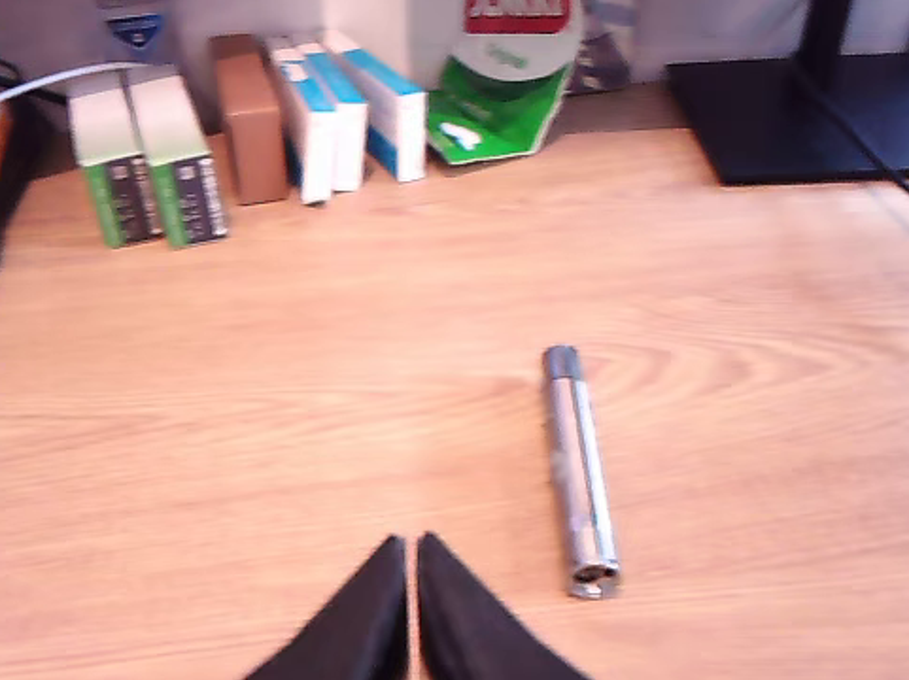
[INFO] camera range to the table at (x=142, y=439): 13 inches.
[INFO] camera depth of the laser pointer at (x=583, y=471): 11 inches.
